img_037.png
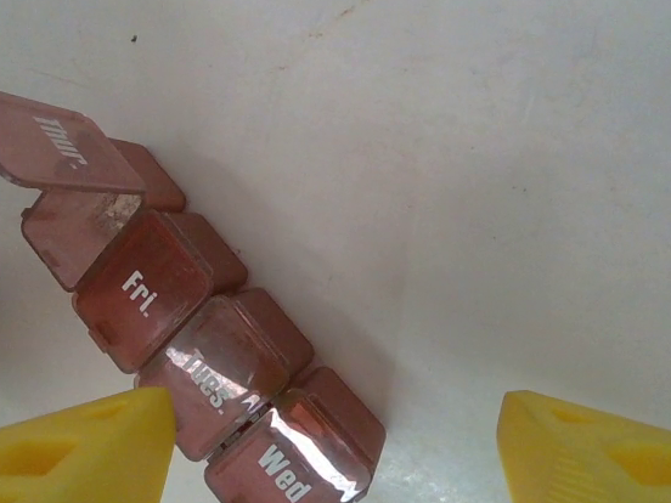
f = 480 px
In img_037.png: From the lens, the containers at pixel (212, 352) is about 0.115 m away.
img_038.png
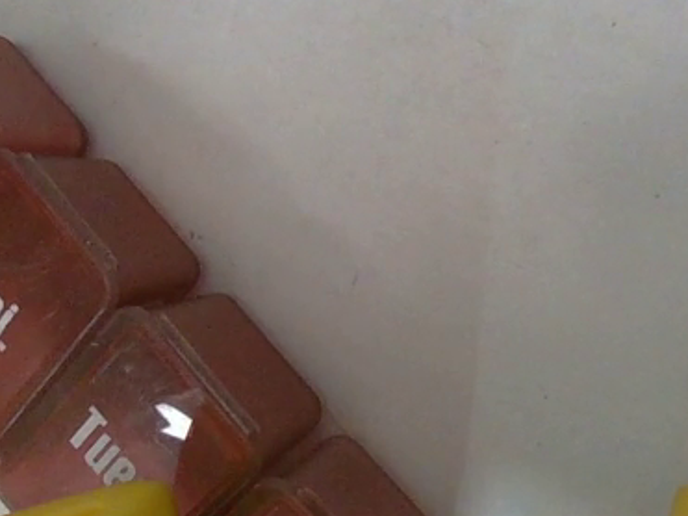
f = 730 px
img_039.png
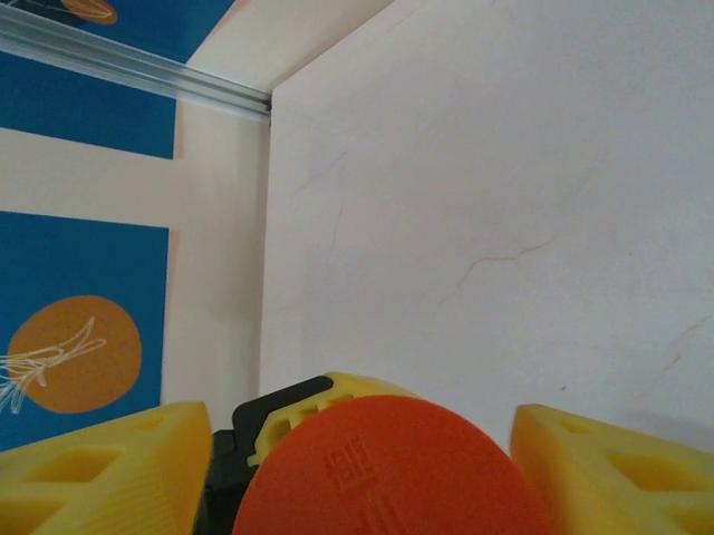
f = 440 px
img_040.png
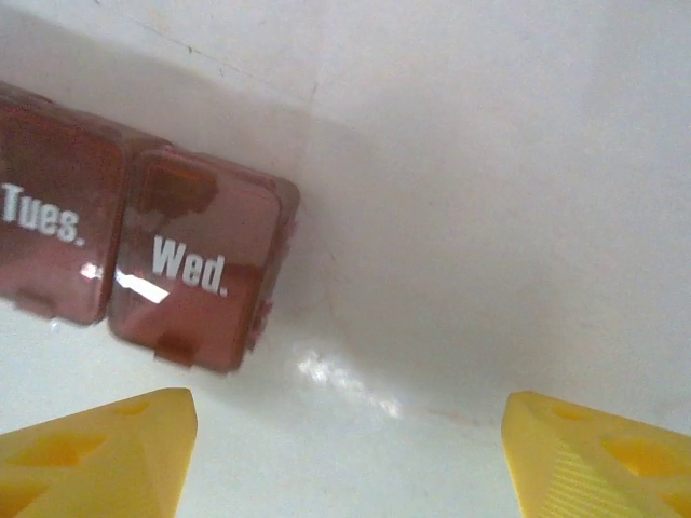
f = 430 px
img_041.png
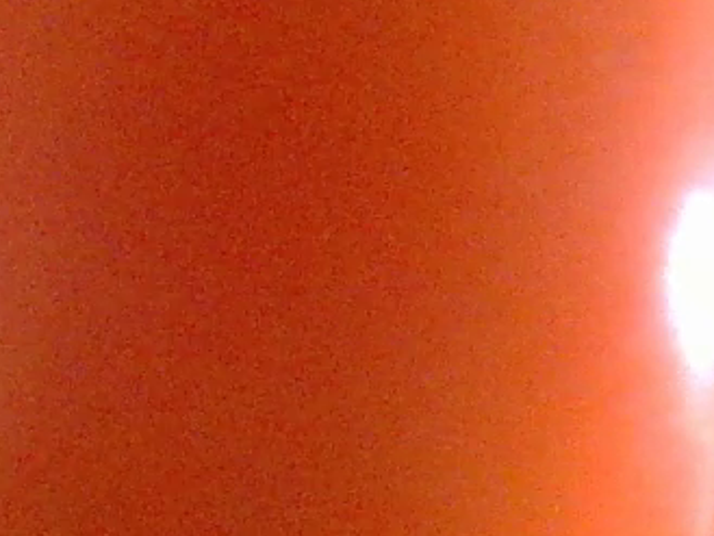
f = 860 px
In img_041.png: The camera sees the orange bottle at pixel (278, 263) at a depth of 0.049 m.
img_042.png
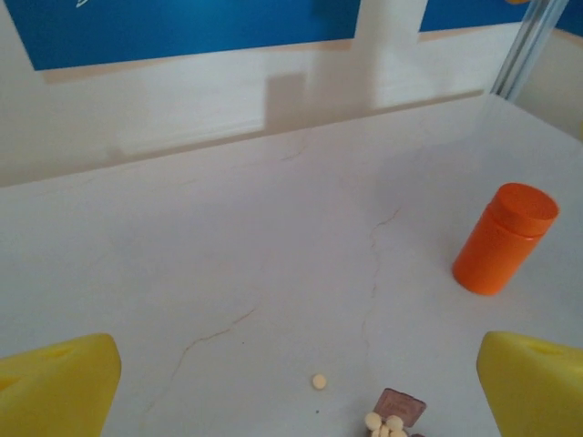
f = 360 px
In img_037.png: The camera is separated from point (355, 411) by 0.120 m.
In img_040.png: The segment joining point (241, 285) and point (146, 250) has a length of 0.019 m.
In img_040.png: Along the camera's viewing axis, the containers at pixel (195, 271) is 0.077 m out.
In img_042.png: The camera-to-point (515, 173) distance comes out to 0.531 m.
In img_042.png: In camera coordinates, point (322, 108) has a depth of 0.603 m.
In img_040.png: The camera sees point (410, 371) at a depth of 0.103 m.
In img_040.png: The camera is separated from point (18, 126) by 0.074 m.
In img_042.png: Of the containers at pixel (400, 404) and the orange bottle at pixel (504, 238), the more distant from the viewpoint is the orange bottle.
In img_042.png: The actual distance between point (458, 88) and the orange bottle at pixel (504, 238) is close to 0.514 m.
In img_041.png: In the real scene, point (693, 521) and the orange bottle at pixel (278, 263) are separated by 0.034 m, point to point.
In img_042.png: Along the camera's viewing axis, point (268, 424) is 0.268 m out.
